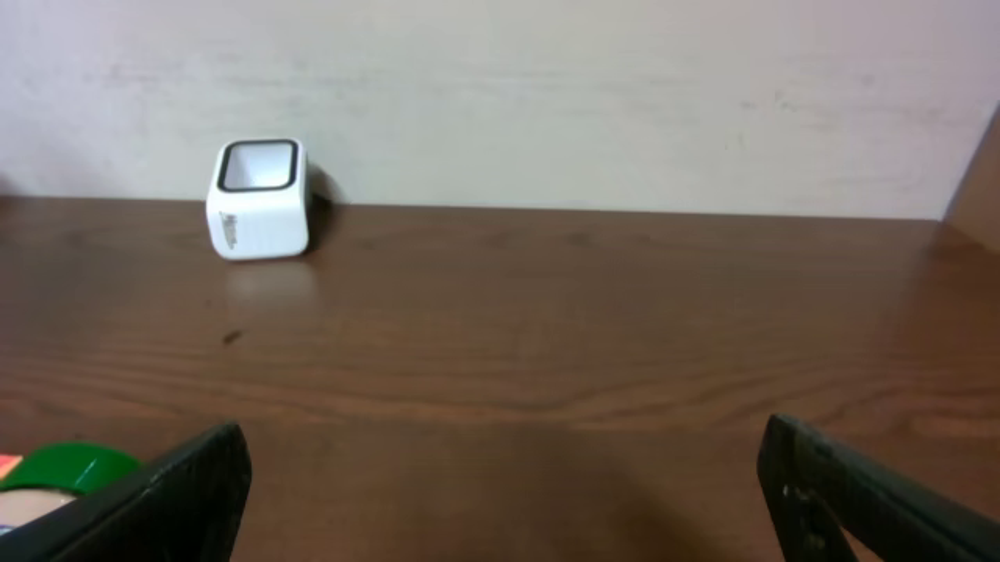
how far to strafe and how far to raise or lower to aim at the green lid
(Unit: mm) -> Shift it 177 mm to the left and 87 mm down.
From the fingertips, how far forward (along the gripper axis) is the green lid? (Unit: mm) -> Roughly 84 mm.
